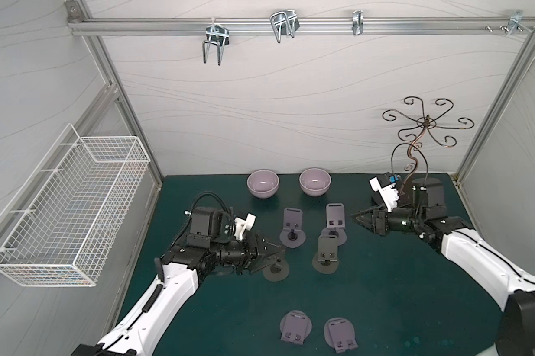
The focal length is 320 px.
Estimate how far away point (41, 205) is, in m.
0.656
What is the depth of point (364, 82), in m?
0.977
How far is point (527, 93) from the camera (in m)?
0.927
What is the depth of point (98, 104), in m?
0.872
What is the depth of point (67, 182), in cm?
73.7
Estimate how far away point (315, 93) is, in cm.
101.1
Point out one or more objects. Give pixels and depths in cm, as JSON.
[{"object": "horizontal aluminium rail", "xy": [73, 24], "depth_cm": 77.9}, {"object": "white wire basket", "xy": [66, 226], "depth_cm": 69.7}]
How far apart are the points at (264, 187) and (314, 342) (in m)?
0.565
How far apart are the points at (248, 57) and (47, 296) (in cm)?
77.8
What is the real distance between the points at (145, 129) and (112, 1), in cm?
38.8
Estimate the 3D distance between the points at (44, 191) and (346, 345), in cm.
78.3
